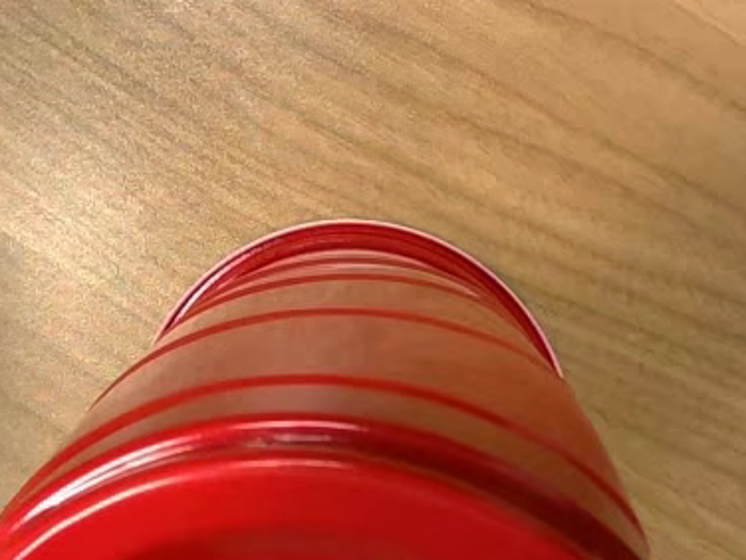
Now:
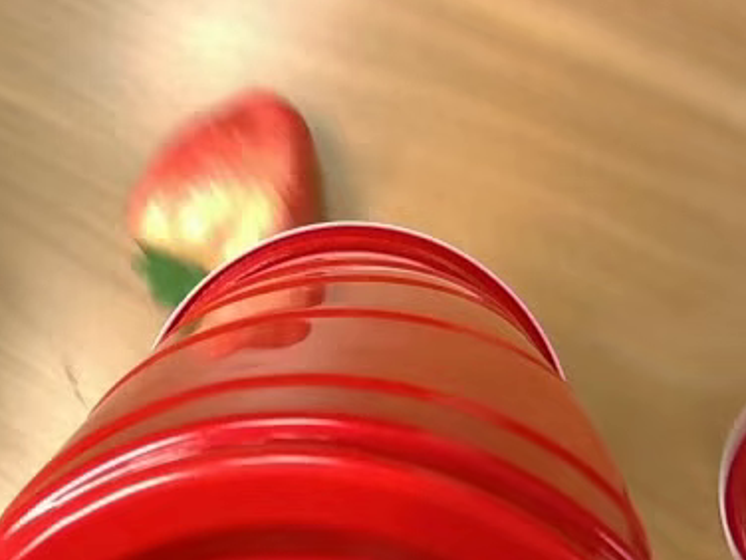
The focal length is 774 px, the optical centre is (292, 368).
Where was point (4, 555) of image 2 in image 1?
on the gripper
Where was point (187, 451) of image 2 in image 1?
moved
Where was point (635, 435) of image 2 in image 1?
out of view
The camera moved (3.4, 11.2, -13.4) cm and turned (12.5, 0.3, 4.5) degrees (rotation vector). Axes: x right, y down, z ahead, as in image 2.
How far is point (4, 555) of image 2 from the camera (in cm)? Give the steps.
Match in image 1: it moves with the camera, so can't triangulate
Depth ≈ 5.5 cm
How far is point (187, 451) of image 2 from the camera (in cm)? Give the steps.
Match in image 1: it moved, so can't triangulate
Depth ≈ 5.3 cm
